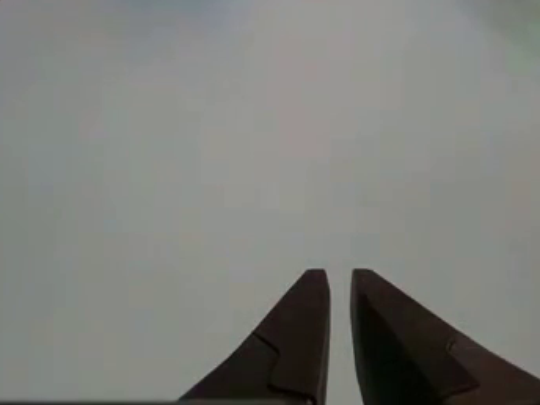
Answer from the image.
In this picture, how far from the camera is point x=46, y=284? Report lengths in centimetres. Maybe 25.6 cm.
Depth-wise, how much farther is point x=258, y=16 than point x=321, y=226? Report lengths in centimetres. 13.6 cm behind.
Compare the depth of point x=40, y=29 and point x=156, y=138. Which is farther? Farther: point x=40, y=29
